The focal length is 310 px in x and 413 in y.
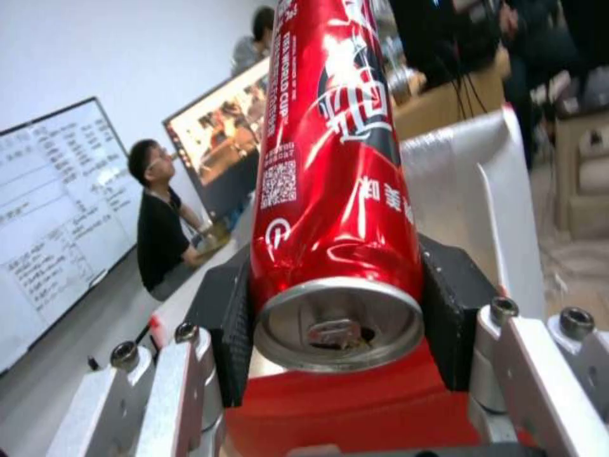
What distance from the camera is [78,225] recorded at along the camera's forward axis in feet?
7.113

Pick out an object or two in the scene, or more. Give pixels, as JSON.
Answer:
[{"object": "can", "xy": [333, 171]}]

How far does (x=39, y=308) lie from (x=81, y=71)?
151.4 cm

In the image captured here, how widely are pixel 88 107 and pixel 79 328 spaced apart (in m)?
1.280

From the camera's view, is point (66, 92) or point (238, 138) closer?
point (238, 138)

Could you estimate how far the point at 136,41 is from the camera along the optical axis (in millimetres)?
2977

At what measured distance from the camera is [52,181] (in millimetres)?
2091

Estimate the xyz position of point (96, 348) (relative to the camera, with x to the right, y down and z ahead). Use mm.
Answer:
(-1569, 656, 2316)

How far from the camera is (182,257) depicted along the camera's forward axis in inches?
85.16

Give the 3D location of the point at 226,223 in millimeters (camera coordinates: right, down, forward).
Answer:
(-352, -30, 1421)

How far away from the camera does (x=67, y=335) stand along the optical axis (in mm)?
2170

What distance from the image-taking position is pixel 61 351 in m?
2.127

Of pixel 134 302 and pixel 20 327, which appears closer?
pixel 20 327

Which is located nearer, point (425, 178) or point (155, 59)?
point (425, 178)

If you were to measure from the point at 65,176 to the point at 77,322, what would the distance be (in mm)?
792

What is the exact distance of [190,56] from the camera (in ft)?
11.500

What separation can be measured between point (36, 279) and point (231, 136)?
156.1 cm

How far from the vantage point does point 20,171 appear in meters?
1.950
